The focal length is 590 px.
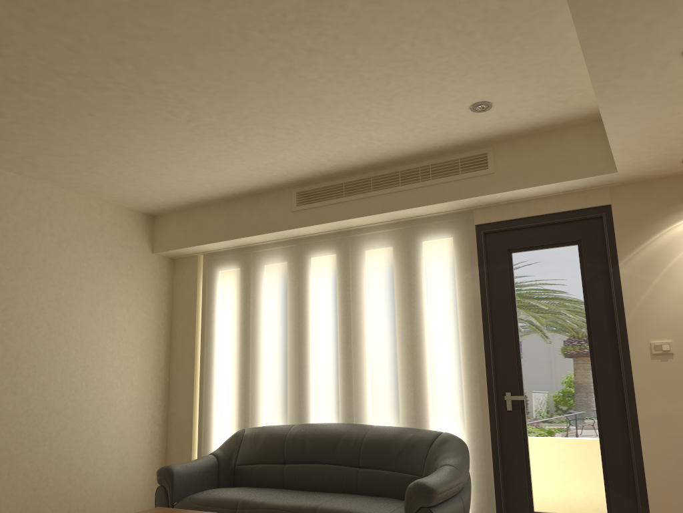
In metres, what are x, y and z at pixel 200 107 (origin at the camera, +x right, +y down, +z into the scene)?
(-0.92, -0.96, 3.84)

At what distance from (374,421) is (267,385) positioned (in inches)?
44.8

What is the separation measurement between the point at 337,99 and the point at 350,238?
5.76ft

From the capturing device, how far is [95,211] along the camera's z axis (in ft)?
18.3

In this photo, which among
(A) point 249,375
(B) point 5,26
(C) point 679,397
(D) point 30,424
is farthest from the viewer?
(A) point 249,375

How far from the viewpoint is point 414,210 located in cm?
482

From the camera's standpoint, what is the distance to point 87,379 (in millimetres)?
5271

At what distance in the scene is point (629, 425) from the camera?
3993 mm

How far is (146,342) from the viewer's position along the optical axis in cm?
591

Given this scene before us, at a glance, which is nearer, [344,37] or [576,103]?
[344,37]

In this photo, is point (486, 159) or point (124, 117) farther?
point (486, 159)

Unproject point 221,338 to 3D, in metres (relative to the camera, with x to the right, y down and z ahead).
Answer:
(-1.18, 0.81, 5.83)

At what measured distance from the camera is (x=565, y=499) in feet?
13.7

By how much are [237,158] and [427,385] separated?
92.8 inches

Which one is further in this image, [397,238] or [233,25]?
[397,238]

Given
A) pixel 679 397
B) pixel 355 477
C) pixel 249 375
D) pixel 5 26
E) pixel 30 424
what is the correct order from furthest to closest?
pixel 249 375, pixel 30 424, pixel 355 477, pixel 679 397, pixel 5 26

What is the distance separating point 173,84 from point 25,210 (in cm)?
226

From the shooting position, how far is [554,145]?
4282 mm

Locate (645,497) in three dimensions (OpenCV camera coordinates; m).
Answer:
(2.00, 1.58, 3.88)

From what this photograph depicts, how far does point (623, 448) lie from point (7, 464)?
14.9 feet

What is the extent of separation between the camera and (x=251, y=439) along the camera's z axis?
5.02m

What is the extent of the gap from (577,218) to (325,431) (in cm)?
254

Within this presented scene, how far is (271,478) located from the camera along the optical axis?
4.75 metres
